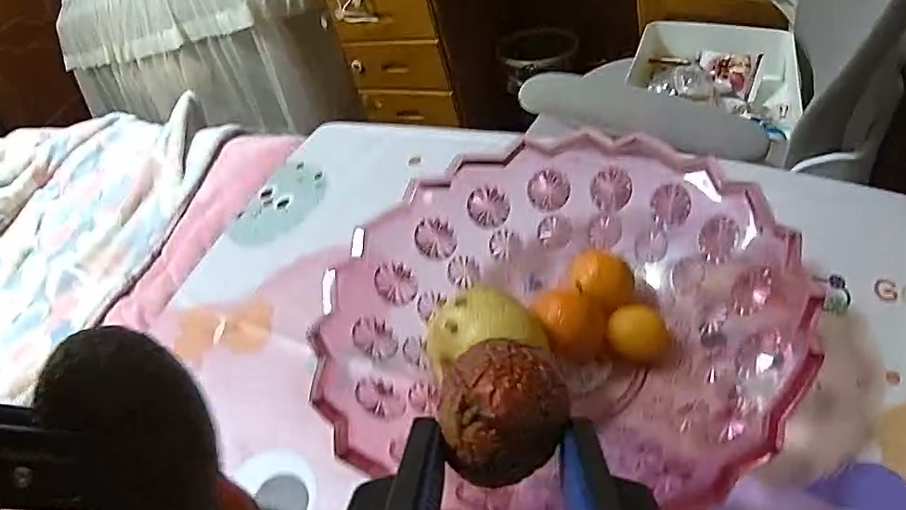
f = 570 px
Prompt: In a depth map where nearer surfaces are rendered brighter, which of the orange @ (573, 322) or the brown wrinkled fruit @ (506, 398) would appear brighter?
Response: the brown wrinkled fruit

Prompt: If the orange @ (573, 322) were moved to exactly where the brown wrinkled fruit @ (506, 398) is, would it look smaller in the photo?
Response: no

